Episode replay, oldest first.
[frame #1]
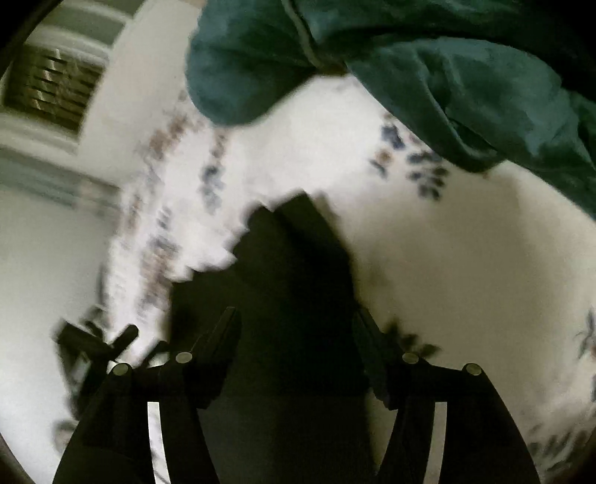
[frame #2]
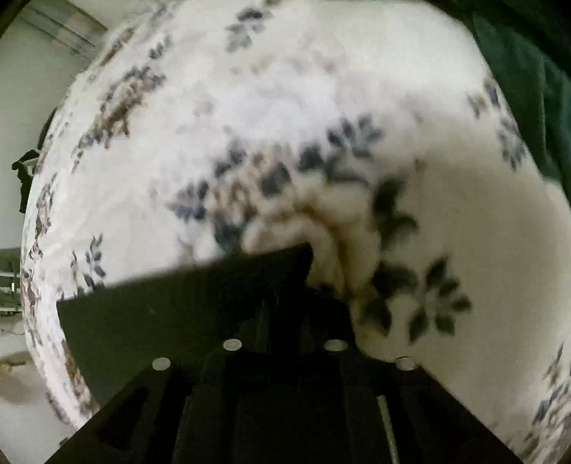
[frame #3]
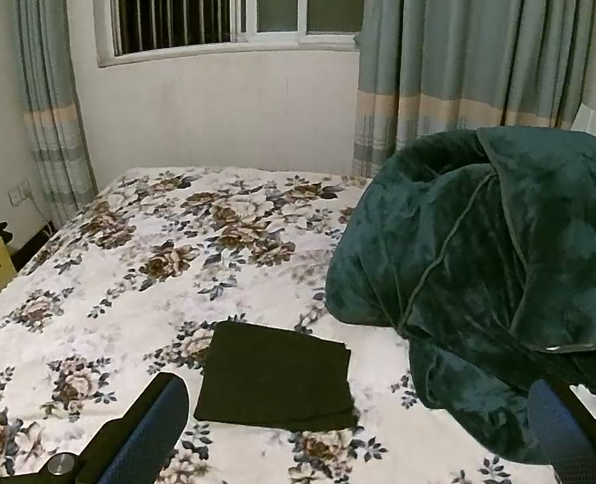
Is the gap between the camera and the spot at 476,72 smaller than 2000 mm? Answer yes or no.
Yes
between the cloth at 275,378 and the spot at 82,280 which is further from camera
The spot at 82,280
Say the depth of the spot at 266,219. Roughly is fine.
1065 mm
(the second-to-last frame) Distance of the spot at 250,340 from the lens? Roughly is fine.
83 mm
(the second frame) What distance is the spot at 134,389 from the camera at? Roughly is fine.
49 mm
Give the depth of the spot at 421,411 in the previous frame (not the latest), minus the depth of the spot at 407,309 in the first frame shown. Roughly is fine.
-89 mm
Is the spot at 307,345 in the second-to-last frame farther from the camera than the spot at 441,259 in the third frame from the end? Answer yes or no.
No
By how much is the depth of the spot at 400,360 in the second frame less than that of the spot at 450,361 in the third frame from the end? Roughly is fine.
40 mm
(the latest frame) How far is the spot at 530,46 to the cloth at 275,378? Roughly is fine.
1117 mm
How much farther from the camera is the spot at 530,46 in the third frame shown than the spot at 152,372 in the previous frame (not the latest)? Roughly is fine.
886 mm
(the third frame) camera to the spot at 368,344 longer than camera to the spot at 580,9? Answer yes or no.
No
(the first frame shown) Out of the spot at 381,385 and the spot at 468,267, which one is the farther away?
The spot at 468,267
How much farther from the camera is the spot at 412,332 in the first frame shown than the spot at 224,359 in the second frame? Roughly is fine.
55 mm
